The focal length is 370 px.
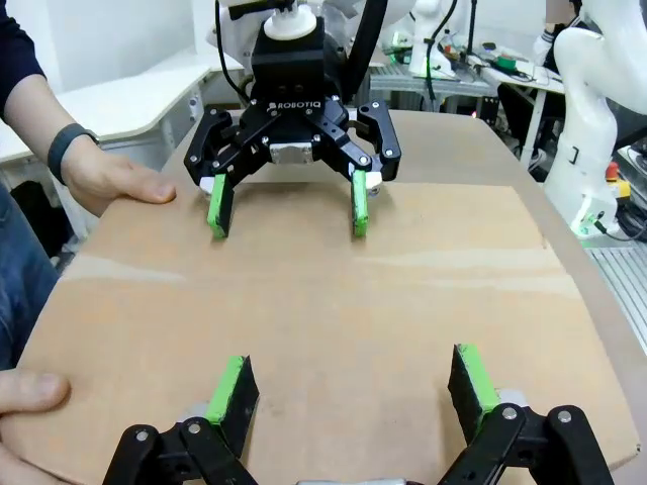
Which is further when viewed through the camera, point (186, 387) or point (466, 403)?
point (186, 387)

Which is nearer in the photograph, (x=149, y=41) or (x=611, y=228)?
(x=611, y=228)

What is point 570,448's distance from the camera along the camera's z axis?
0.225 feet

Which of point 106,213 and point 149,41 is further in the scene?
point 149,41

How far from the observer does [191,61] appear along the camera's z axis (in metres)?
1.578

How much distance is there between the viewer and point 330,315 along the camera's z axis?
0.630ft

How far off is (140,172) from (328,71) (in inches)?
6.90

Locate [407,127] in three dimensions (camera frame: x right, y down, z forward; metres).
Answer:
(0.156, -0.222, 0.641)

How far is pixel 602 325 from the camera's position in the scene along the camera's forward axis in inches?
11.72

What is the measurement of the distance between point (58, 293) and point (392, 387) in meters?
0.213

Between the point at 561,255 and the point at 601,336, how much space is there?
0.123 meters

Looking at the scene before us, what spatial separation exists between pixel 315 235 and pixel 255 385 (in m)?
0.120

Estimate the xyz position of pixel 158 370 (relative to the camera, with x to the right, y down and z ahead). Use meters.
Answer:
(-0.082, 0.061, 0.163)

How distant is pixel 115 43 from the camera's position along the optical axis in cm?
146.6

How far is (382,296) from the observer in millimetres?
202

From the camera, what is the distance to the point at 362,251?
23.0cm

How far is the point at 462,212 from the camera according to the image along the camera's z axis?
0.262 meters

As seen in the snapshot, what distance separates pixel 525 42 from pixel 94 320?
10.955 ft

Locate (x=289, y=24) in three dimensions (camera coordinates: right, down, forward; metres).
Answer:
(-0.024, -0.158, 0.226)

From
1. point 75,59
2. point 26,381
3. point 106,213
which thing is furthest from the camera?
point 75,59

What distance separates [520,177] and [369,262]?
16.69 inches

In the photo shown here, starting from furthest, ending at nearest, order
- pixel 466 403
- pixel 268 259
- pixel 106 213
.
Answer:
pixel 106 213 → pixel 268 259 → pixel 466 403

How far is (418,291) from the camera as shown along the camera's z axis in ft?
0.670
